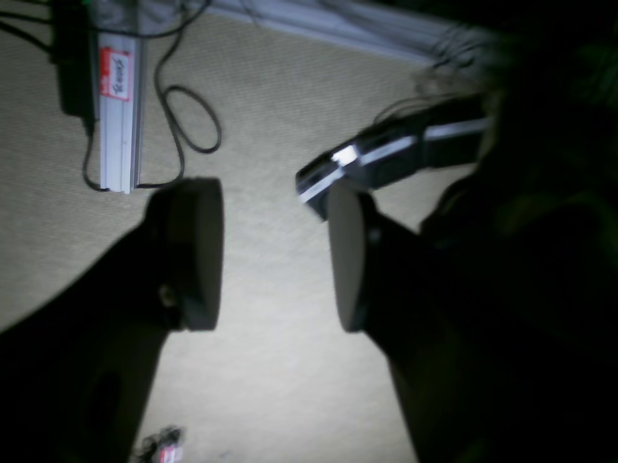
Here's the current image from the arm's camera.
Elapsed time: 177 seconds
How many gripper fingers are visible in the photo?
Two gripper fingers are visible.

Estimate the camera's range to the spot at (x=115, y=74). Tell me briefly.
Approximately 57.6 cm.

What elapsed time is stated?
The stated elapsed time is 177 seconds.

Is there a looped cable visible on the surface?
Yes, there is.

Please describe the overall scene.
The photo shows a dimly lit, pale surface viewed from above, with dark gripper fingers reaching in from the lower part of the frame. Metal bars and dark wiring run along the upper area, and a dark elongated object with light bands lies toward the right. The edges of the image are heavily shadowed.

